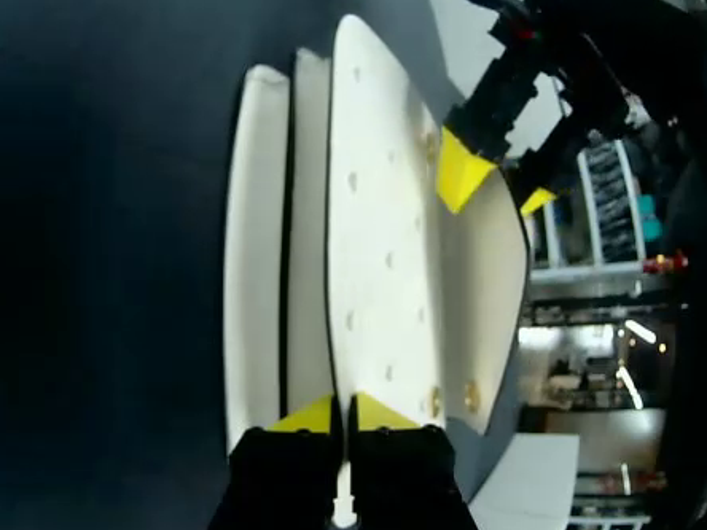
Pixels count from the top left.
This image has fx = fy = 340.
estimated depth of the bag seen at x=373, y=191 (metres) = 0.13
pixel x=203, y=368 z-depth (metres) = 0.12
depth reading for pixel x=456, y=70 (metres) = 0.40
